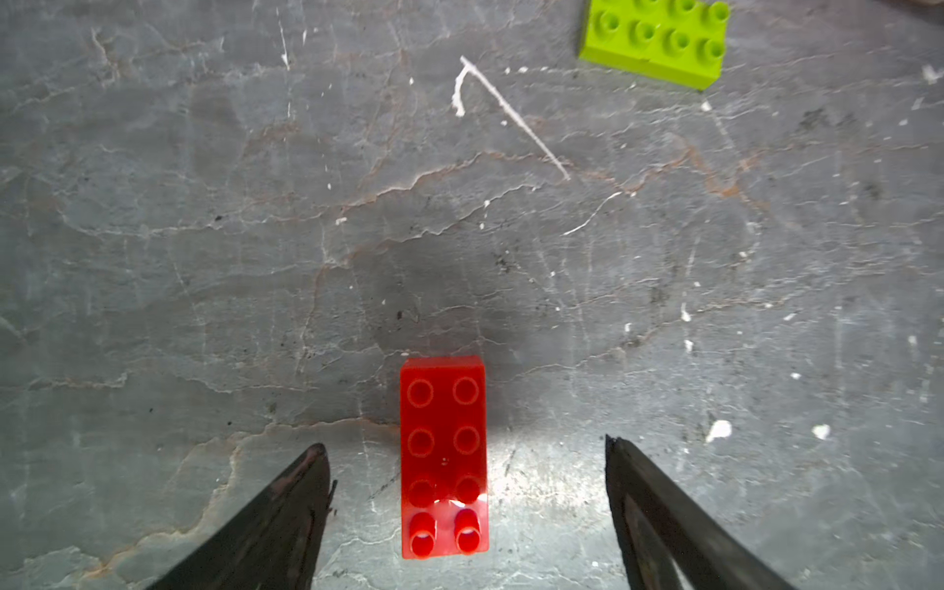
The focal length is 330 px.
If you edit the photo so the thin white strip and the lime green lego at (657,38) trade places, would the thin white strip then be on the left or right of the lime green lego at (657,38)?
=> right
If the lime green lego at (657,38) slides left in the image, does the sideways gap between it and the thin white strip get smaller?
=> yes
